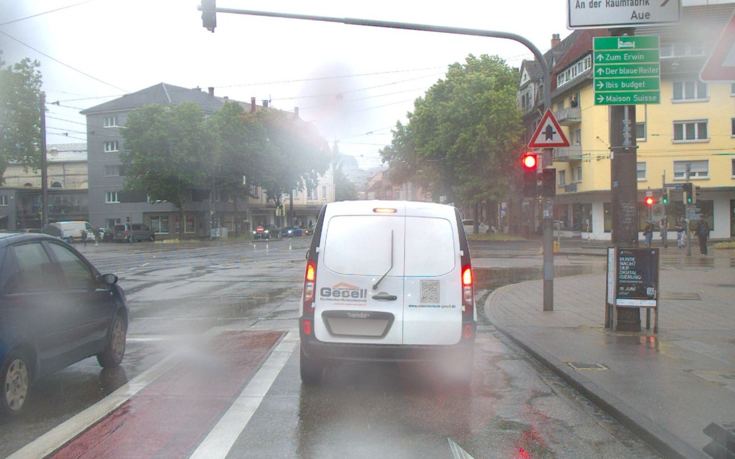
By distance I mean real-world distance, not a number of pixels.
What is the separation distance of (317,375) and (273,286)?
900mm

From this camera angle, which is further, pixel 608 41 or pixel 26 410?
pixel 608 41

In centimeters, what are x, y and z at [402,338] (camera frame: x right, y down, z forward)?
(33, 98, 737)

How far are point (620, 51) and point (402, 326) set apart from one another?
673cm

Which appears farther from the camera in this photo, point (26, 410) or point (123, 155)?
point (123, 155)

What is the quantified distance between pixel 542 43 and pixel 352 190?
6.24 m

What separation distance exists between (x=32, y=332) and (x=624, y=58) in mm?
9185

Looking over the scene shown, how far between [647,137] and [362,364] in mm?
6854

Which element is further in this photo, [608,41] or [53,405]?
[608,41]

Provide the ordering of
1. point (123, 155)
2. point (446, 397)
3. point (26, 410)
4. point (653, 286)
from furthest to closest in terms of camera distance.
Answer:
point (123, 155), point (653, 286), point (446, 397), point (26, 410)

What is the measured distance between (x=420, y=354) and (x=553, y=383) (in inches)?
59.0

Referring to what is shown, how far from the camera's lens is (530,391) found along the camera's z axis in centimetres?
733

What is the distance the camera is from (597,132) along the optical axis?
40.2 ft

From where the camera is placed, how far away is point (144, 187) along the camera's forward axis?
79.3m

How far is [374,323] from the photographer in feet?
24.4

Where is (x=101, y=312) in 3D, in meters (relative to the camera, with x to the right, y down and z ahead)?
(-2.68, 0.80, 8.04)

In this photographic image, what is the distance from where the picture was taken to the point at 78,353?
7.37 m

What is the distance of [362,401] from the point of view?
24.1 ft

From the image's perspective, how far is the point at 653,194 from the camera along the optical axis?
2094 inches

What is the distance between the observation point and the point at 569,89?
40.4 feet

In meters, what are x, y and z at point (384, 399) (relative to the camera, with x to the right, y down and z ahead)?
(0.16, 1.51, 7.34)

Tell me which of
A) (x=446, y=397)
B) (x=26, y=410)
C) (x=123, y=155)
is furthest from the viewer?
(x=123, y=155)

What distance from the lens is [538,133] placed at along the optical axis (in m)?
15.3
